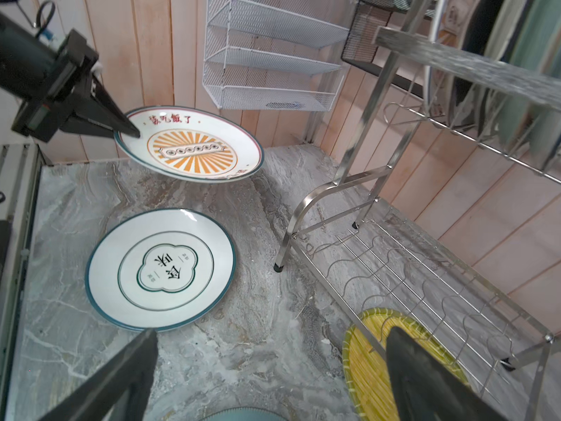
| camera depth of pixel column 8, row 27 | 0.19 metres |
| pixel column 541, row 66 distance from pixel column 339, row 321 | 0.33 metres |
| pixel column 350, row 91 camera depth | 0.70 metres |
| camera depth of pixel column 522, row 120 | 0.18 metres |
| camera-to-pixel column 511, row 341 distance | 0.43 metres |
